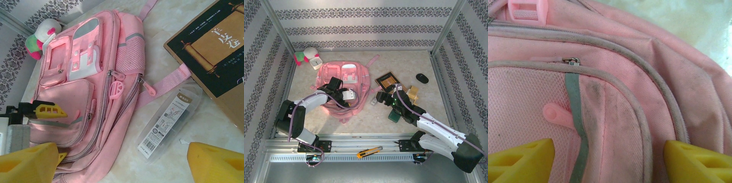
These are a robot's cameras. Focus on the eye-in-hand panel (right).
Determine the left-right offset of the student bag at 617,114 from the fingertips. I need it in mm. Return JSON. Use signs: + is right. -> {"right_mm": 5}
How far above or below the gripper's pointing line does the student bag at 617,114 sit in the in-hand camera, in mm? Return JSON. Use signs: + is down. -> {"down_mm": -20}
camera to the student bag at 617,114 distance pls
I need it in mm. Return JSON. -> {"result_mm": 91}
